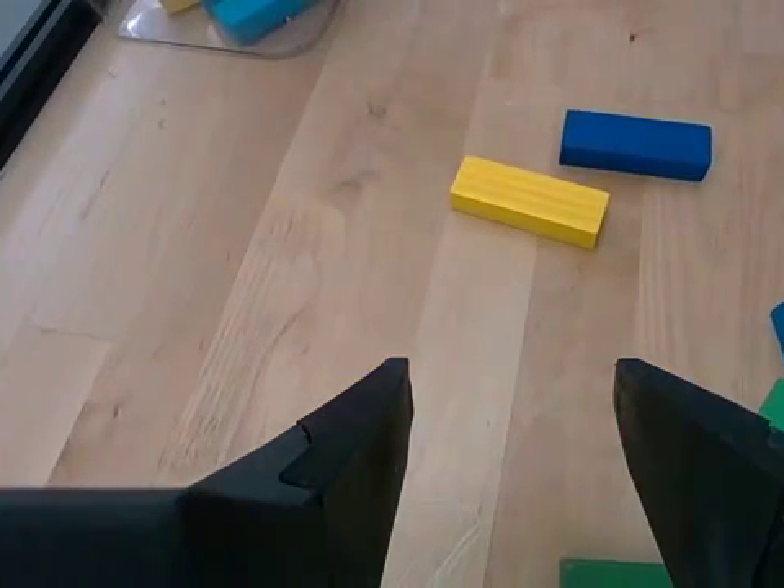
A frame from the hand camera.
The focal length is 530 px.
How far do I shift left or right to line up with the dark blue block at (636, 146), in centimetres? Roughly is fine. right by 7 cm
How far do I shift left or right to line up with the lone yellow block at (531, 200), in centimetres? Roughly is fine. right by 2 cm
Does the TCP fall short of the dark blue block at (636, 146) after 20 cm along its heading? nope
Distance the end effector must still advance to draw even with the lone yellow block at (531, 200), in centimetres? Roughly is fine. approximately 15 cm
Give the up/down error between the gripper's forward axis and the dark blue block at (636, 146), measured in the wrist camera view. Give it in centimetres. Roughly is fine. up by 4 cm
